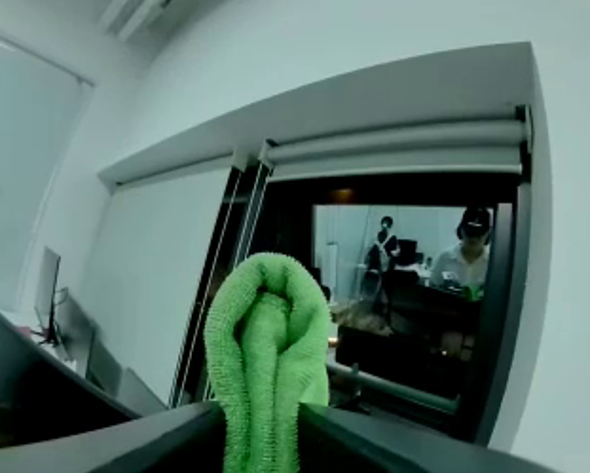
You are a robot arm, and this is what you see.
Q1. Tell me the distance between the camera and point (217, 160). (in cm) Number only.
A1. 108

Q2. closer to camera: point (353, 139) or point (150, 130)?
A2. point (353, 139)

Q3. Compute the norm of the vector from point (217, 160) to point (160, 358). (in cm) Number only.
A3. 78

